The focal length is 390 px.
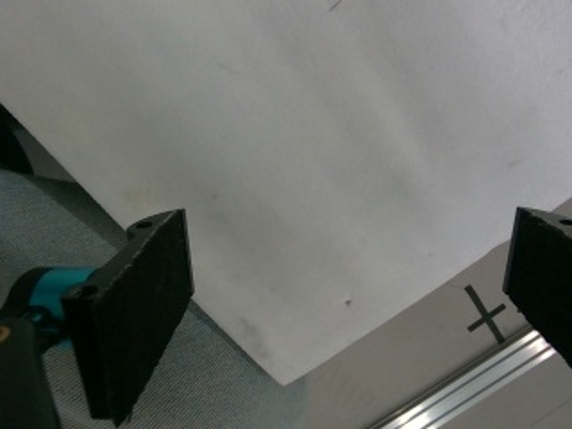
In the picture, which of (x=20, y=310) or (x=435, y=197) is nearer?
(x=20, y=310)

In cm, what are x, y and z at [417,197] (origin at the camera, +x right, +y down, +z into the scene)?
(4.9, -0.6, 14.1)

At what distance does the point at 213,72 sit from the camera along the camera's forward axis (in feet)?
0.412

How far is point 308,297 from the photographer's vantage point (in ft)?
0.491

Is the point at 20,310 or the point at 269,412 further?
the point at 269,412

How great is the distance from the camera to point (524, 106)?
13.5cm

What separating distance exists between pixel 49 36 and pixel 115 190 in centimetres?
5.0

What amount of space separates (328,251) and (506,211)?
7.1cm

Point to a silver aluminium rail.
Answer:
[481,370]

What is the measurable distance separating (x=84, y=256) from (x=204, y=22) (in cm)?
10.7

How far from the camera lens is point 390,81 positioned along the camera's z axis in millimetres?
129

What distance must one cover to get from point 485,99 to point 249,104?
83mm

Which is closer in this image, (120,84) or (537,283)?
(537,283)

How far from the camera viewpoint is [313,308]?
151mm

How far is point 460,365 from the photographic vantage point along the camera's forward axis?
0.541 meters

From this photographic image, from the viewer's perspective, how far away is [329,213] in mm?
141

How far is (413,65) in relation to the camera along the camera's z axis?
12.8 cm

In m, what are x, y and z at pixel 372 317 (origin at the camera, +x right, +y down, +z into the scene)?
(0.035, 0.041, 0.154)
